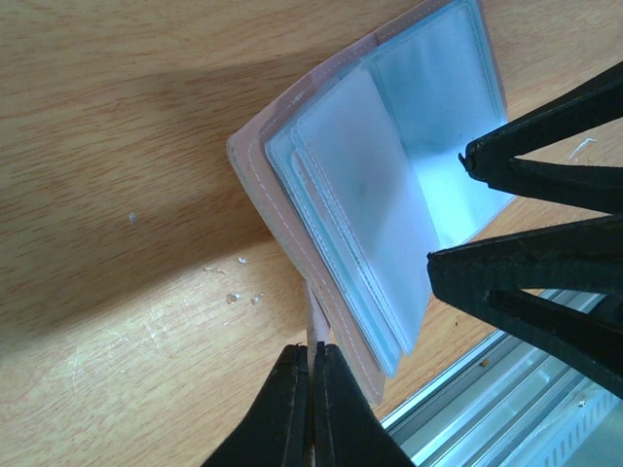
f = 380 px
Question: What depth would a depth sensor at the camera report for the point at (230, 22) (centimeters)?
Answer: Close to 12.3 centimetres.

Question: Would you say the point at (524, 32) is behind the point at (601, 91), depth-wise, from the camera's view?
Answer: Yes

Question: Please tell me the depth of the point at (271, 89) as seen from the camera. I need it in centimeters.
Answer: Maybe 13.3 centimetres.

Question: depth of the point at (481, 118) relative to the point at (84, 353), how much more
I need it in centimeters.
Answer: Close to 5.2 centimetres.

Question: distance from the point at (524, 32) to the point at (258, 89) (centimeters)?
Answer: ~15.4 centimetres

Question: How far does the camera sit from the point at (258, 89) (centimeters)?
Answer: 13.1 centimetres, roughly.

